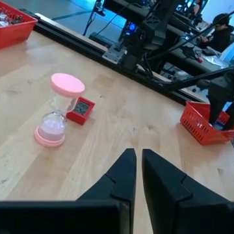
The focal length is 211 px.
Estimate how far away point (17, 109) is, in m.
0.334
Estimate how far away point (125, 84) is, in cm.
59.6
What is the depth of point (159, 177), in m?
0.075
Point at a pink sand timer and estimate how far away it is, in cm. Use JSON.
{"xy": [60, 109], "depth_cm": 27.7}
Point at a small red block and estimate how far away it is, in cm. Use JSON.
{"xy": [81, 109], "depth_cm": 38.7}
